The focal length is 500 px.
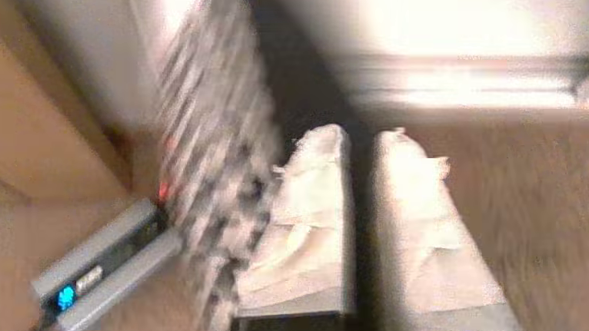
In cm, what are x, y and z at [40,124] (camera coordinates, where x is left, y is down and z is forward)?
(26.9, -4.3, 53.8)

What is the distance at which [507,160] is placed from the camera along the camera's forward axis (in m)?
0.958

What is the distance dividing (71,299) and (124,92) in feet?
1.032

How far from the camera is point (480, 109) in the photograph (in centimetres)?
92.6

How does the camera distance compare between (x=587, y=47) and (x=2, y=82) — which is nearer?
(x=2, y=82)

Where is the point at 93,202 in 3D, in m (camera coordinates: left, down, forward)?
(0.332, 0.061, 0.837)

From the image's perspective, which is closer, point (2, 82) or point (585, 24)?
point (2, 82)

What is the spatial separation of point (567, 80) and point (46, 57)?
2.929ft

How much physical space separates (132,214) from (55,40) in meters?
0.307

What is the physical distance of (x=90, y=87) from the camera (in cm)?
69.3

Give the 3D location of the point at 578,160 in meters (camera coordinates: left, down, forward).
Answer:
(-0.564, -0.009, 0.974)

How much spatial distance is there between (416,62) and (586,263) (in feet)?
1.606

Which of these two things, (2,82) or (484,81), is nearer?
(2,82)

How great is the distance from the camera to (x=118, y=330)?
2.576ft

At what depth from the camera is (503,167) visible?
3.122ft

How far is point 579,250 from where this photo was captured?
916mm

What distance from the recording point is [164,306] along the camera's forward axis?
31.58 inches

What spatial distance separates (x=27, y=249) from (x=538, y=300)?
87.1 centimetres

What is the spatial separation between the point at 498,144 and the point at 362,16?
0.362m

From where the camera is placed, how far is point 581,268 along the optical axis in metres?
0.905

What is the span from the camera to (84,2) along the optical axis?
1.724 feet
